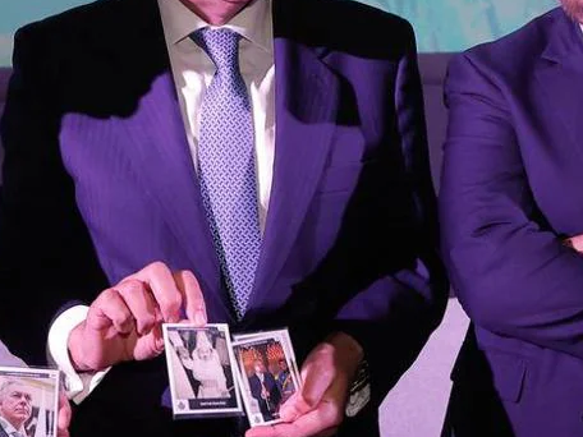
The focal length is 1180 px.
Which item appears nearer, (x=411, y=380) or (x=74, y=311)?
(x=74, y=311)

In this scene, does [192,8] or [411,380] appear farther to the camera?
[411,380]

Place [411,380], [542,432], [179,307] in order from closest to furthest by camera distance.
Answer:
[179,307]
[542,432]
[411,380]

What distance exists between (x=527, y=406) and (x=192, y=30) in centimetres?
75

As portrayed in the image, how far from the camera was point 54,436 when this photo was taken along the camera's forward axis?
1507 mm

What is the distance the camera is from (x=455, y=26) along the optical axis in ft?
19.5

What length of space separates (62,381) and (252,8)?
0.62m

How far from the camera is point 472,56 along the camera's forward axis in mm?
1902

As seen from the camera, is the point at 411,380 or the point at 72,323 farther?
the point at 411,380

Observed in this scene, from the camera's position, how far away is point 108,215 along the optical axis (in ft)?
5.55

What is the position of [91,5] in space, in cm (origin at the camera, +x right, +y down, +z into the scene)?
(-31, -33, 181)

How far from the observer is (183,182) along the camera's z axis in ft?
5.45

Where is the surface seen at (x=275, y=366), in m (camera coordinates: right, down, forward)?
(-0.02, 0.19, 1.58)

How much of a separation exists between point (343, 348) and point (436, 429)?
9.38ft

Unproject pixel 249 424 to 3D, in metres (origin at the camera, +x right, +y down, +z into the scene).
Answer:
(-0.06, 0.28, 1.63)

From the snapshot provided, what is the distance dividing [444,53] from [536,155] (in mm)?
4184

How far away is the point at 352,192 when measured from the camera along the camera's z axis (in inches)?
68.8

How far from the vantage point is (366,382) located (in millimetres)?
1753

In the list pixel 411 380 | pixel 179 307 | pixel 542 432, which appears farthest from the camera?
pixel 411 380

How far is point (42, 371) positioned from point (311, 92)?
56cm

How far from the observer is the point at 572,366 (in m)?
1.81

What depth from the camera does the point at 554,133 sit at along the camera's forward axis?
6.00 ft

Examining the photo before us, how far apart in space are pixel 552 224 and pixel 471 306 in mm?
174
